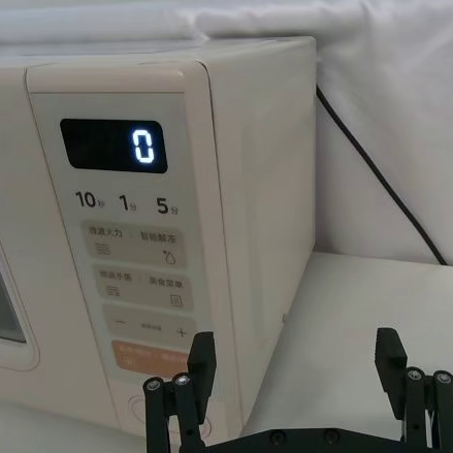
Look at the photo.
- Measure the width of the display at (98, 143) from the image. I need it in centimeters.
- 2.4 cm.
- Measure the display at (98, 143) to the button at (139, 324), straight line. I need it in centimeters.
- 10.4 cm.
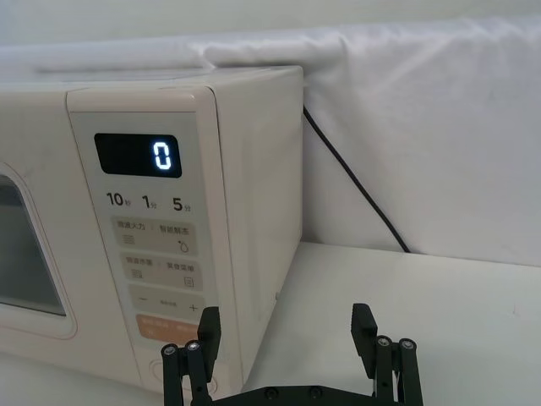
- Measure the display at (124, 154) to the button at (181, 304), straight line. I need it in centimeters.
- 10.6 cm.
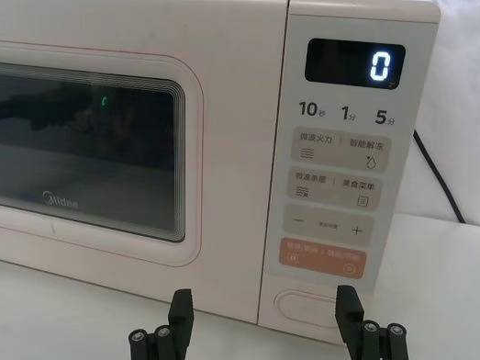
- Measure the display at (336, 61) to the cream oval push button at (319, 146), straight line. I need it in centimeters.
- 5.1 cm.
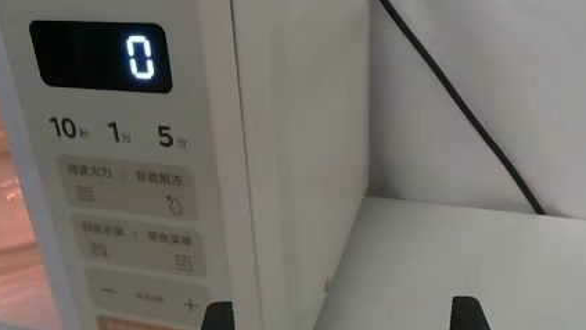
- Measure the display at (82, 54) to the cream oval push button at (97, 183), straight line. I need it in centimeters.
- 5.2 cm.
